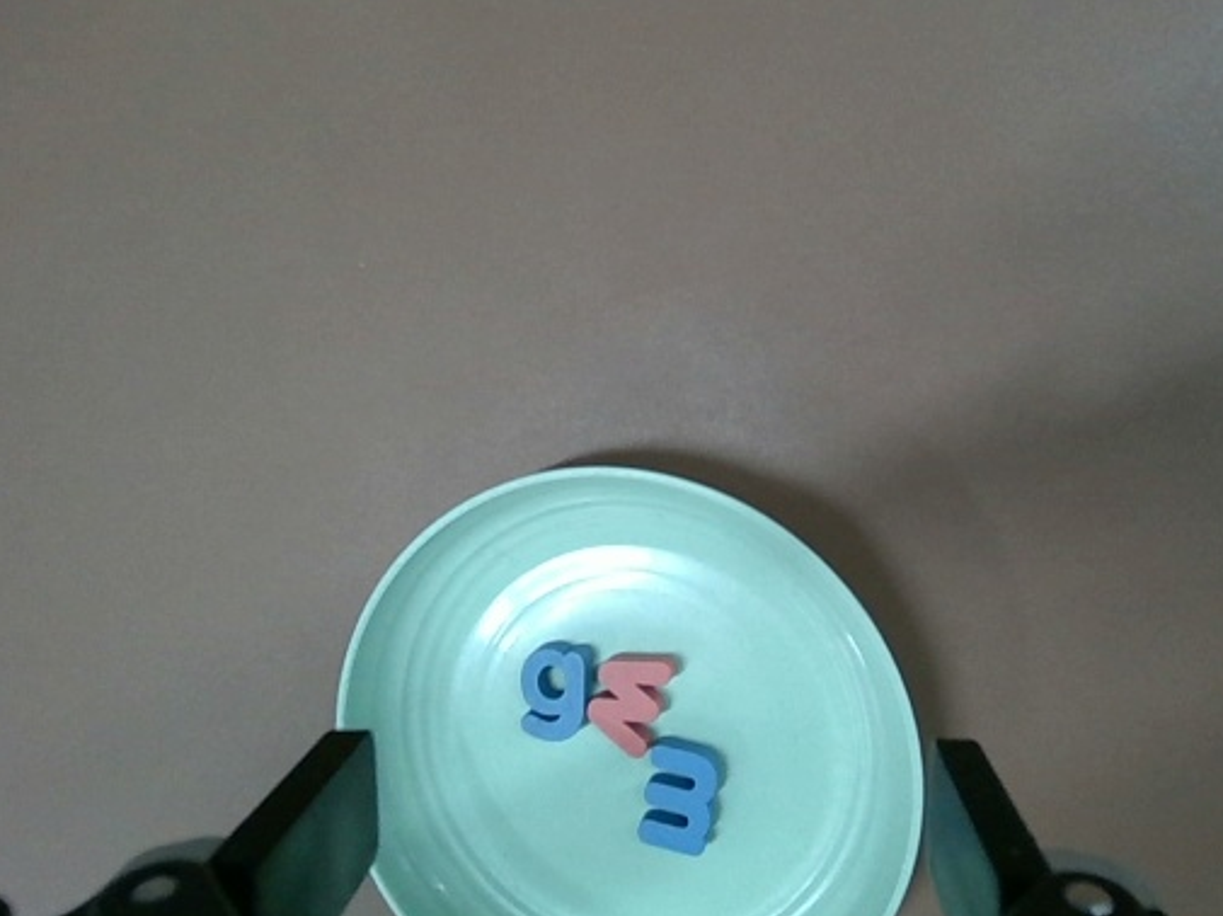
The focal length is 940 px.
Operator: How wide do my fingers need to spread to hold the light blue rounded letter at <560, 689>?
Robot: About 0.026 m.
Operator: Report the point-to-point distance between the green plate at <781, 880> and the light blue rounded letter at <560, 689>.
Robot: About 0.100 m.
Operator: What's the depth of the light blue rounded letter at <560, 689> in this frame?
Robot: About 0.331 m.
